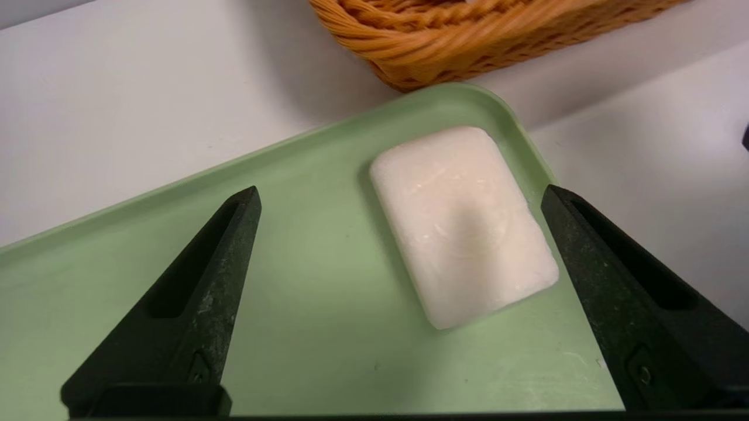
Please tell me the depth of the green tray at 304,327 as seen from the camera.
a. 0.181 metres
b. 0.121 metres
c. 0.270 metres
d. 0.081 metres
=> a.
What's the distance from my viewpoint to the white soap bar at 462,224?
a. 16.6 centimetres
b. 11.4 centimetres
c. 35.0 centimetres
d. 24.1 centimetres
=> a.
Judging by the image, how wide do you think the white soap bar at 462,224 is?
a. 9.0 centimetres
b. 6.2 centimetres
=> b.
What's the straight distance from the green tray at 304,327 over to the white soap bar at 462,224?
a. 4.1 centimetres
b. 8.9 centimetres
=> b.
